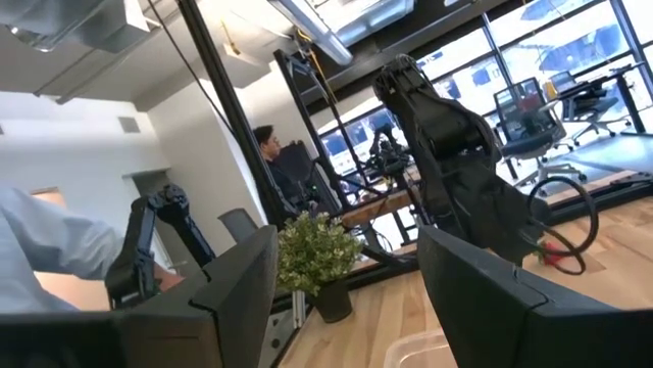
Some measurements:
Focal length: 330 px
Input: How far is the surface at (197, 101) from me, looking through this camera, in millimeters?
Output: approximately 4079 mm
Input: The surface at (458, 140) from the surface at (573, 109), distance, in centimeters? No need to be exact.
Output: approximately 477 cm
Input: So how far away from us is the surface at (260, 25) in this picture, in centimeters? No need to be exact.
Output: approximately 360 cm
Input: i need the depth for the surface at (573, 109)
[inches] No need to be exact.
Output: approximately 161 in
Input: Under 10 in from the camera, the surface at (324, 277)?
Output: no
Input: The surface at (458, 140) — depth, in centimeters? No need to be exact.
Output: approximately 42 cm
